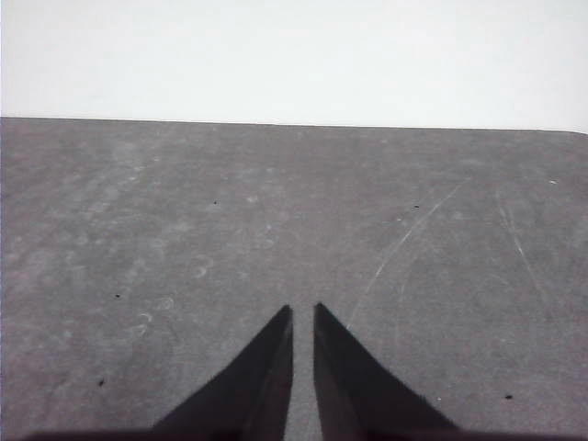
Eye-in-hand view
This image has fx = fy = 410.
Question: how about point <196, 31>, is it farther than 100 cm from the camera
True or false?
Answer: false

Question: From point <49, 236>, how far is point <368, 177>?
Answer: approximately 36.2 cm

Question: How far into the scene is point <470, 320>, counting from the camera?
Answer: approximately 31.5 cm

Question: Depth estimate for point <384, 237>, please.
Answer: approximately 41.2 cm

